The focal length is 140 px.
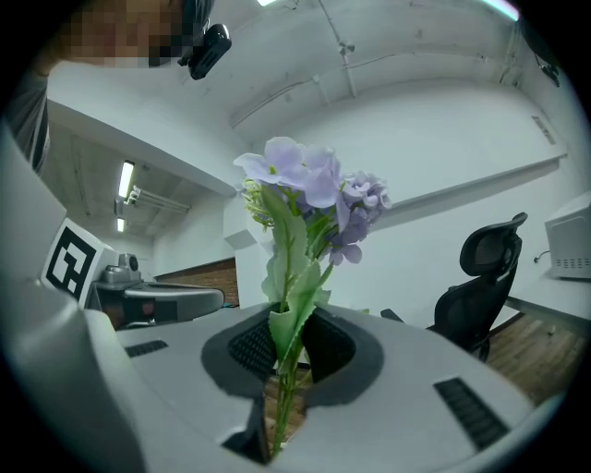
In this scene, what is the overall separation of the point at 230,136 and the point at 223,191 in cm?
64.5

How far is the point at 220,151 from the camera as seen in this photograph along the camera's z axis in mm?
1152

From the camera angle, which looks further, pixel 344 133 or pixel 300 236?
pixel 344 133

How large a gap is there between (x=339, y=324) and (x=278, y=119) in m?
1.813

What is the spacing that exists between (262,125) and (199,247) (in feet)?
5.662

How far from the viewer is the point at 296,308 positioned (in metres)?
0.089

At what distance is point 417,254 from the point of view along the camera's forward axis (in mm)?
733

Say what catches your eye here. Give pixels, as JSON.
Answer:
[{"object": "stems", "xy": [283, 369]}, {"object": "blooms", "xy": [308, 185]}]

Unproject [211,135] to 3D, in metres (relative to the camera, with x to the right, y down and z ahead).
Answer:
(-0.838, -0.990, 1.076)

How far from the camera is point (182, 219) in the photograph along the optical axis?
1.998 meters

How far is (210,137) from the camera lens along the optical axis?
105.9 cm

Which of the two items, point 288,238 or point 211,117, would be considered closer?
point 288,238

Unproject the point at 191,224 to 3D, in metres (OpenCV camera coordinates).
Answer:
(-1.606, -0.176, 1.833)

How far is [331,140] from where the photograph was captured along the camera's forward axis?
1071 mm

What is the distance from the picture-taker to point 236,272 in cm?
127.9

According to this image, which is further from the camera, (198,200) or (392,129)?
(198,200)

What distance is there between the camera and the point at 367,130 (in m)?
0.955

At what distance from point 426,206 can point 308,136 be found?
3.801ft
